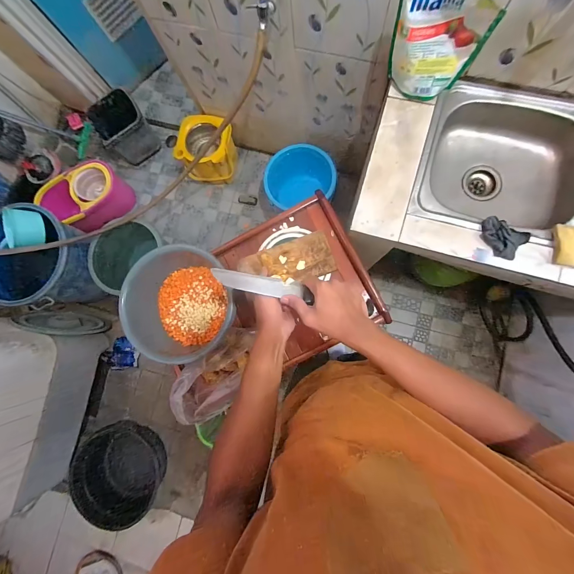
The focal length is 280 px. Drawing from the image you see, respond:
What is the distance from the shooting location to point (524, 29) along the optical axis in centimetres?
62.7

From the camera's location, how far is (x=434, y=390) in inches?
14.24

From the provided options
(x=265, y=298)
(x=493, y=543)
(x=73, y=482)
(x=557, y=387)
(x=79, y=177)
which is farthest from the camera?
(x=79, y=177)

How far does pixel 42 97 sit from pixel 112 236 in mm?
1087

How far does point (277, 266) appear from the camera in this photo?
49.5 centimetres

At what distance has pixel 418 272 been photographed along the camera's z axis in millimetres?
1385

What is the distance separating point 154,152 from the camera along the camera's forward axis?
1572mm

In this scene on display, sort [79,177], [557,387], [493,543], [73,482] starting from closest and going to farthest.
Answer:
[493,543] → [557,387] → [73,482] → [79,177]

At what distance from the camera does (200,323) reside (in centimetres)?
82.2

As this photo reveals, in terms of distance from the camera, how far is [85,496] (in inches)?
48.59

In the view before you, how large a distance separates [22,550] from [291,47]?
2373 mm

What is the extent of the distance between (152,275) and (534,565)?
86.2 centimetres

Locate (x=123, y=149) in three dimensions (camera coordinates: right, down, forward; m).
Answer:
(-0.867, -0.727, 1.502)

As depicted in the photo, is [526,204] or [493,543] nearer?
[493,543]

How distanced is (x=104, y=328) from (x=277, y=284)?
125.5 centimetres

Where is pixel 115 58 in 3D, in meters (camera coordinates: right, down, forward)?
(-0.883, -1.178, 1.460)

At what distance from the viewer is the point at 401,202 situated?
0.765 metres

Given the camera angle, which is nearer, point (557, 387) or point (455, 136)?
point (455, 136)

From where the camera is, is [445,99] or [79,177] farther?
[79,177]

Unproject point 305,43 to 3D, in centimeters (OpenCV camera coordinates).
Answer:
(5.4, -70.8, 82.3)

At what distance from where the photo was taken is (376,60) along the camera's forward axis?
811mm

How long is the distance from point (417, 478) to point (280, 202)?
1.142 m

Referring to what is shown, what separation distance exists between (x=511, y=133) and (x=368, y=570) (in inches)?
44.41
